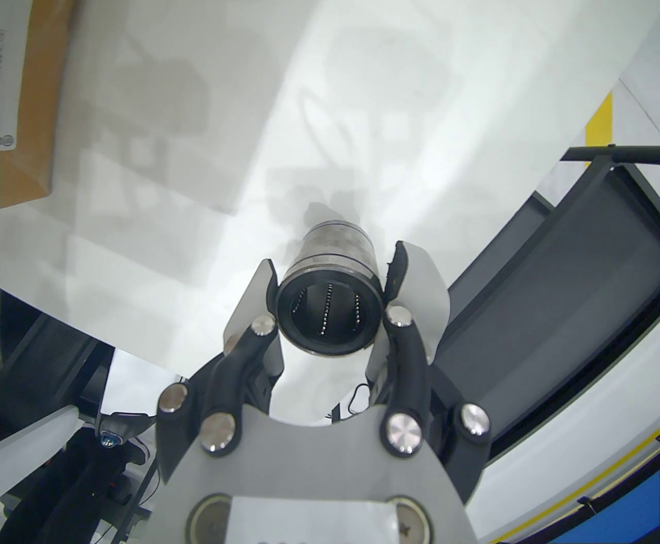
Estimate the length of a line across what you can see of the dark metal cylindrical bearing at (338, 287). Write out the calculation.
True span ≈ 4.2 cm
Opposite edges: (279, 287), (380, 287)
Span in pixels = 380 - 279 = 101 px
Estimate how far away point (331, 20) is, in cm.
13.2
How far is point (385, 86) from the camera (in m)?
0.145
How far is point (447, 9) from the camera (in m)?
0.127
